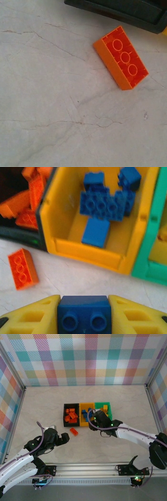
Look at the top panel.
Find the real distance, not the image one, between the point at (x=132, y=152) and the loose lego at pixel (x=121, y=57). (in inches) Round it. ~4 inches.
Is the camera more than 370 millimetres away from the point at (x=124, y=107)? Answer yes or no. No.
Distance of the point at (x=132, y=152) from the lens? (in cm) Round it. ~22 centimetres.
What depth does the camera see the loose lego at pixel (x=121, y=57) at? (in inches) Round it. ~8 inches.
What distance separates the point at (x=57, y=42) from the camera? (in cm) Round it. ~19 centimetres.
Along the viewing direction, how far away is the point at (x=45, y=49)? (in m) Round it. ~0.19 metres.
